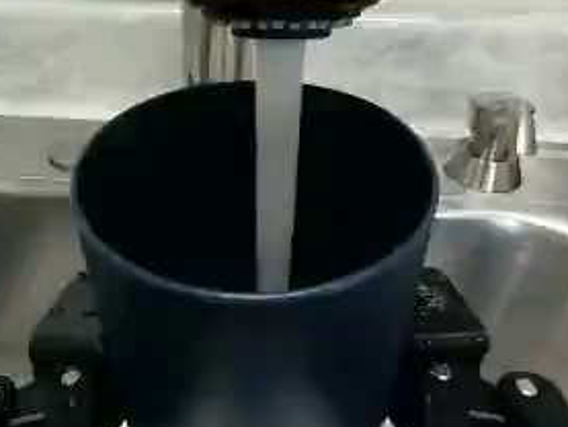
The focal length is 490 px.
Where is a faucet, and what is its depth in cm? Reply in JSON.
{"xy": [501, 118], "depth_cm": 31.9}
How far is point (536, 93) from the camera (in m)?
0.405
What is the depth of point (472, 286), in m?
0.339
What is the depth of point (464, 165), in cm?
34.7
